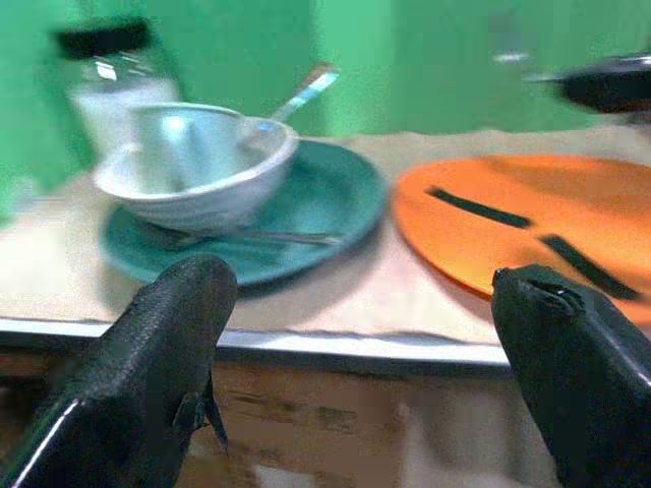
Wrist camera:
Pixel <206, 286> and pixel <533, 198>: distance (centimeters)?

32.1 cm

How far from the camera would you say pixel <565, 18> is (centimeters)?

39.0 cm

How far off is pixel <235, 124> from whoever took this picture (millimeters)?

308 mm

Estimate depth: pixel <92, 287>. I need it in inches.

12.0 in

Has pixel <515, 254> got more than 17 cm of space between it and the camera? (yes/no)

yes

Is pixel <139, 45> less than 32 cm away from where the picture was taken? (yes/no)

no

